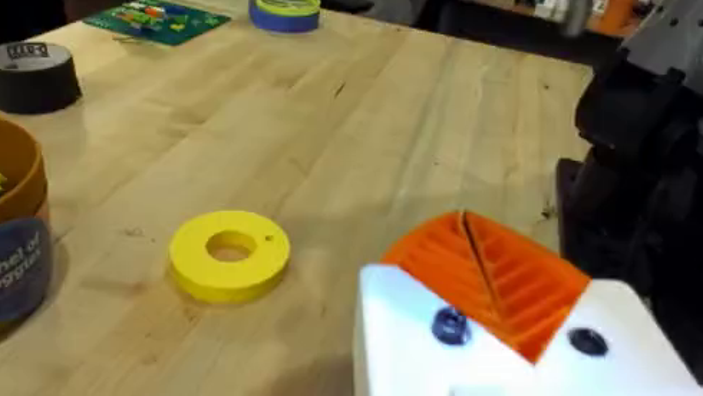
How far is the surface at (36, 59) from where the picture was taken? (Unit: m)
~0.544 m.
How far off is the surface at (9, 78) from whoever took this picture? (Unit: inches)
~20.3 in.
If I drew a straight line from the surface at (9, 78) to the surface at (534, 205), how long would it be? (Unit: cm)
~53.9 cm.
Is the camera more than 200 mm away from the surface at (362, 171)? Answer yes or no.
Yes.
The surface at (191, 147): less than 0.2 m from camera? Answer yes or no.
No.
